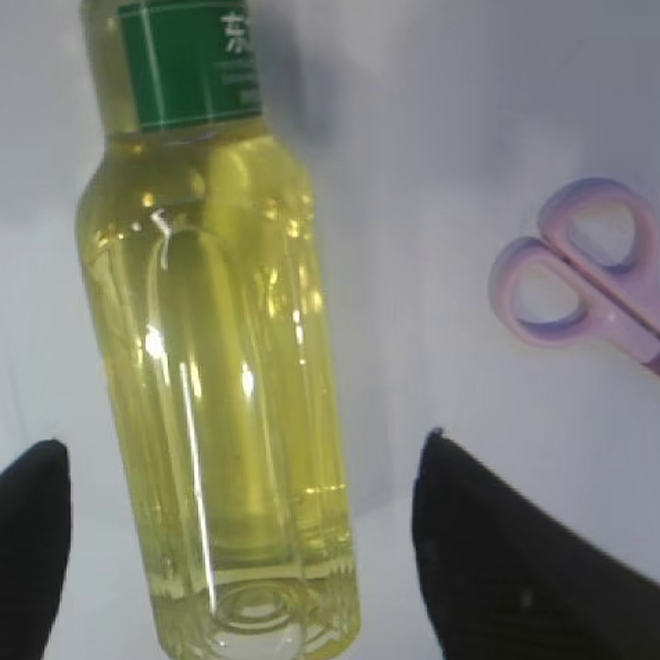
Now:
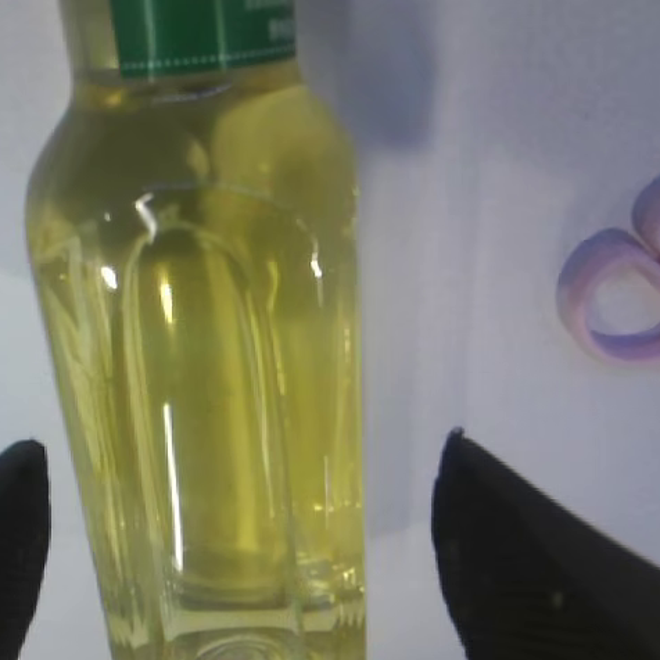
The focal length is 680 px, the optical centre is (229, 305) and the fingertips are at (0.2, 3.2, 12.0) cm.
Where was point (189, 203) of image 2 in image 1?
[192, 211]
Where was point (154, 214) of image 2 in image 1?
[167, 222]
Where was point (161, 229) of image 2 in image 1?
[173, 232]
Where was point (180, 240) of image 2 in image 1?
[188, 239]
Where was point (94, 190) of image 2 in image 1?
[125, 209]
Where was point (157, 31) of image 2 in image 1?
[164, 100]
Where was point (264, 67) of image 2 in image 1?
[239, 122]
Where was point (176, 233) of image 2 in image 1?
[184, 234]
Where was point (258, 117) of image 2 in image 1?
[238, 154]
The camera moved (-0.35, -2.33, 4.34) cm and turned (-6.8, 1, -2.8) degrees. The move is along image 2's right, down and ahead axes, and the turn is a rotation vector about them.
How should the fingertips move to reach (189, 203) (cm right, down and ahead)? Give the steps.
In image 1: (192, 211)
Lens distortion: small
Corrected for the turn = (192, 211) rotated by (6.8, -1, 2.8) degrees = (186, 125)
Disparity in y = 125 - 203 = -78 px
Pixels from centre = 125 - 305 = -180 px
Depth = (focal length * move down - pixels from centre * move ahead) / disparity = (680 * (-2.33) - (-180) * 4.34) / (-78) = (-1584.4 - (-781.2)) / (-78) = -803.2 / (-78) = 10.3 cm
Right of the camera = (x - centre x) * depth / focal length = (189 - 229) * 10.3 / 680 = -0.6 cm
Down from the camera = (y - centre y) * depth / focal length = (203 - 305) * 10.3 / 680 = -1.5 cm
Offset = (right, down, depth) - fingertips = (-0.6, -1.5, 10.3) - (0.2, 3.2, 12.0) = (-0.8, -4.7, -1.7) cm
Between the fingers? no
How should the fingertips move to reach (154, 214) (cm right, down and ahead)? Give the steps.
In image 1: (167, 222)
Lens distortion: small
Corrected for the turn = (167, 222) rotated by (6.8, -1, 2.8) degrees = (160, 135)
Disparity in y = 135 - 214 = -79 px
Pixels from centre = 135 - 305 = -170 px
Depth = (focal length * move down - pixels from centre * move ahead) / disparity = (680 * (-2.33) - (-170) * 4.34) / (-79) = (-1584.4 - (-737.8)) / (-79) = -846.6 / (-79) = 10.7 cm
Right of the camera = (x - centre x) * depth / focal length = (154 - 229) * 10.7 / 680 = -1.2 cm
Down from the camera = (y - centre y) * depth / focal length = (214 - 305) * 10.7 / 680 = -1.4 cm
Offset = (right, down, depth) - fingertips = (-1.2, -1.4, 10.7) - (0.2, 3.2, 12.0) = (-1.4, -4.6, -1.3) cm
Between the fingers? no
